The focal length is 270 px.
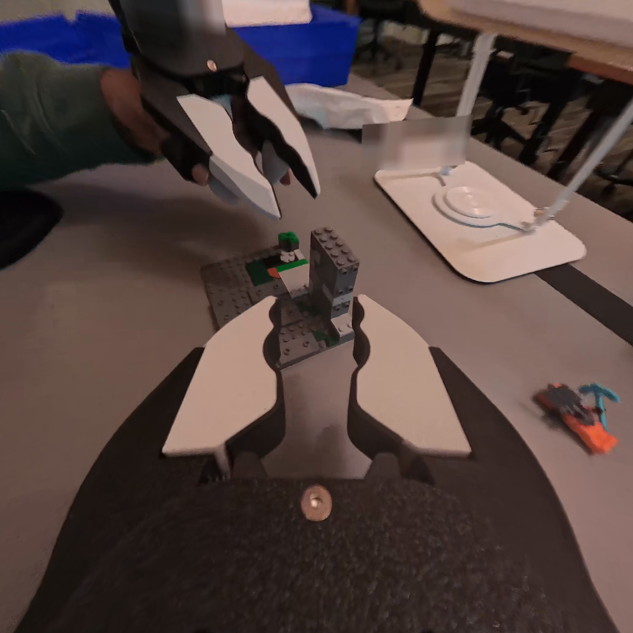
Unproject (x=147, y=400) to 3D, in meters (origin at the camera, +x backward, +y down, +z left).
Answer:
(-0.074, 0.023, 0.047)

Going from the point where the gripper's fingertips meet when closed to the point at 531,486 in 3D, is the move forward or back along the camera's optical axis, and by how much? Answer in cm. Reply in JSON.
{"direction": "back", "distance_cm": 8.9}

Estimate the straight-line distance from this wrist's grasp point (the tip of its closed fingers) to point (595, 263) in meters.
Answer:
0.337

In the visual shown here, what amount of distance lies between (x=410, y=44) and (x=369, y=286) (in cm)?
600.0

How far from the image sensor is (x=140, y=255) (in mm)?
264

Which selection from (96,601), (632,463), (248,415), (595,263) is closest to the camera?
(96,601)

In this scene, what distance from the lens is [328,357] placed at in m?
0.208

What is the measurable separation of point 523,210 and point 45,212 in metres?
0.544

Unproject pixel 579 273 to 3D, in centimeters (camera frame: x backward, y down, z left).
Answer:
(-27.6, -4.5, -27.3)

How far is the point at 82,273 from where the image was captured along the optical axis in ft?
0.810

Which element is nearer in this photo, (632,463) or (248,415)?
(248,415)

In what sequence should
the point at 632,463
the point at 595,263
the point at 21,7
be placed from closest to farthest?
the point at 632,463 → the point at 595,263 → the point at 21,7

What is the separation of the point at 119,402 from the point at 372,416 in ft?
0.621

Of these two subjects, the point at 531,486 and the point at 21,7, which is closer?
the point at 531,486

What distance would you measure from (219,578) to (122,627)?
0.013 meters

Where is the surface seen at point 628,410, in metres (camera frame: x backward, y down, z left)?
(-0.193, 0.068, -0.227)

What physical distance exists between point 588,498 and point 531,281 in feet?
0.613

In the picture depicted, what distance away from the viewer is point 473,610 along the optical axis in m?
0.038

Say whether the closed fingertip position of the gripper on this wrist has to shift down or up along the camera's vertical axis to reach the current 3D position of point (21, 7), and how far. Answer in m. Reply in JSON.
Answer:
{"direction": "up", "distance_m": 0.810}

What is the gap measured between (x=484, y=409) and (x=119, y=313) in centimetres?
26.1

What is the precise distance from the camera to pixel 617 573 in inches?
5.55

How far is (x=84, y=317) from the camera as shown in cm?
22.0

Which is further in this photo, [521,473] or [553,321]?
[553,321]

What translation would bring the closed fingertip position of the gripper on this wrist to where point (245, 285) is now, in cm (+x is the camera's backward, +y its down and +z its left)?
(-9.7, -2.0, 6.5)

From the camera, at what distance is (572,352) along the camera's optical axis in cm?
22.0

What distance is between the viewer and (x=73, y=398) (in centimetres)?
18.1

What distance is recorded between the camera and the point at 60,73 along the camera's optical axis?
210mm
